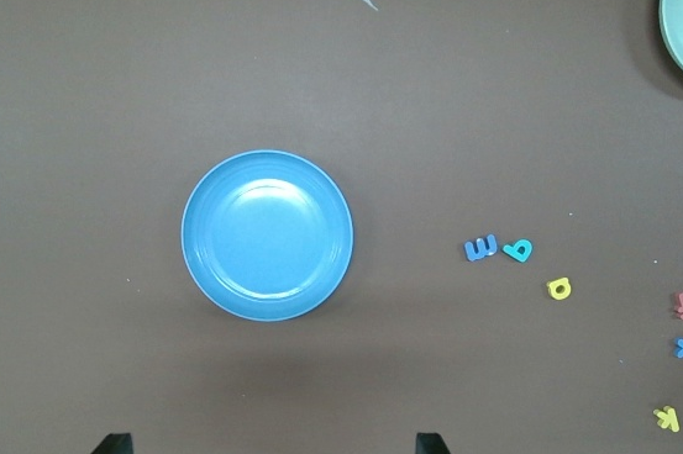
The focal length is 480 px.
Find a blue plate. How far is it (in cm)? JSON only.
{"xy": [266, 221], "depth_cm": 56.2}
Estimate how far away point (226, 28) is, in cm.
54.2
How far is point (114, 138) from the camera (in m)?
0.56
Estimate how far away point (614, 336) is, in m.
0.59
